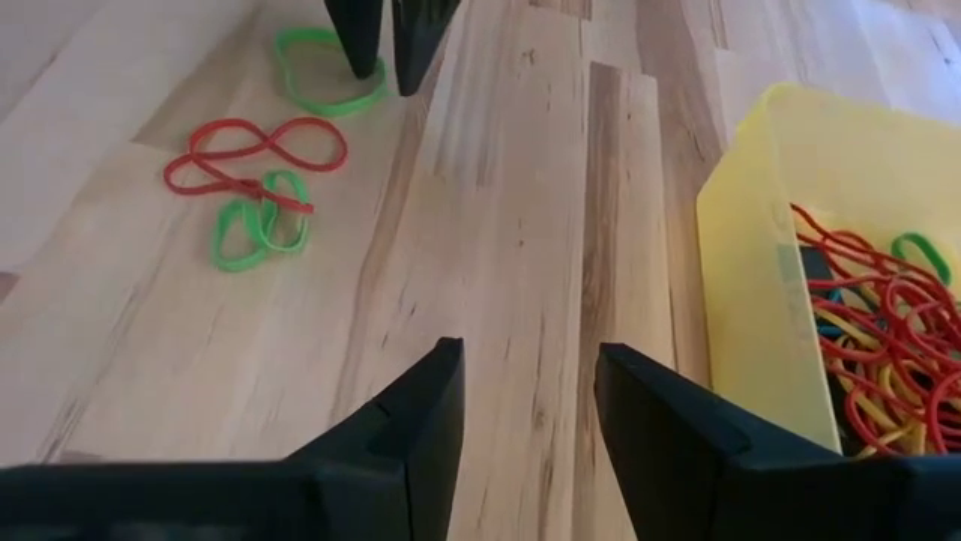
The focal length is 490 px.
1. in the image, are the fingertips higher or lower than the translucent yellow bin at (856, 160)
In the image, the fingertips appear lower than the translucent yellow bin at (856, 160).
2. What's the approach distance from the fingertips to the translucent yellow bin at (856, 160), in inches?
6.1 inches in the pointing direction.
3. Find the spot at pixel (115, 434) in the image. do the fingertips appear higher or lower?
The fingertips are higher in the image.
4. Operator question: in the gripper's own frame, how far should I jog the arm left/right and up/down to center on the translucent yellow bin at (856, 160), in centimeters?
Go 17.6 centimeters to the right and 2.2 centimeters up.
